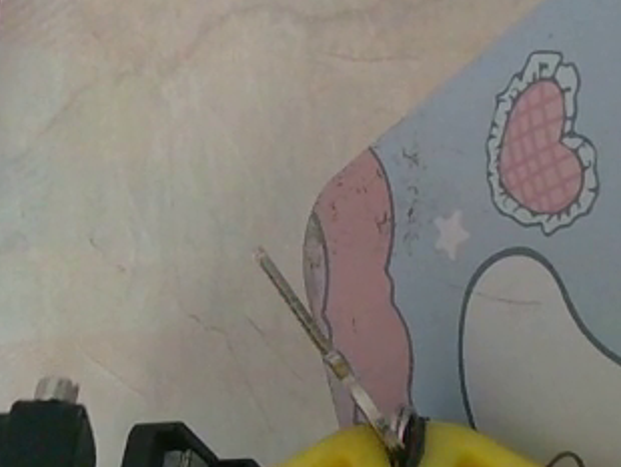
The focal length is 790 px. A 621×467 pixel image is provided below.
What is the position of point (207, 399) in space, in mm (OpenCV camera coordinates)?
(-38, 62, 305)

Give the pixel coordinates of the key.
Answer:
[327, 341]

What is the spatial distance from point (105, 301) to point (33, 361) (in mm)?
112

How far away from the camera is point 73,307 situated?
42.2 centimetres

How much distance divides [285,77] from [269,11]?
0.027 m

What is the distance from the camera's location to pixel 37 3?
0.485 meters

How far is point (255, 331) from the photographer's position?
0.277 m

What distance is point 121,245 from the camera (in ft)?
1.222

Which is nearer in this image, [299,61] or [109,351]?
[299,61]

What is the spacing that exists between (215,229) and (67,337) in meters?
0.163

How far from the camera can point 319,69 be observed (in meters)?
0.248

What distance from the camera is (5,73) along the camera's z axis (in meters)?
0.534

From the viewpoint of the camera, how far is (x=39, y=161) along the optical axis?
0.471 metres

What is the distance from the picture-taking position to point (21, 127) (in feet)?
1.646

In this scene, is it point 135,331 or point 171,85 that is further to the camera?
point 135,331

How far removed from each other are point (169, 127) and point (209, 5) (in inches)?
2.18

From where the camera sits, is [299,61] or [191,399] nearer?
[299,61]

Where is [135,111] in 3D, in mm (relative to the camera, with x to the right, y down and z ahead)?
(-79, -56, 363)
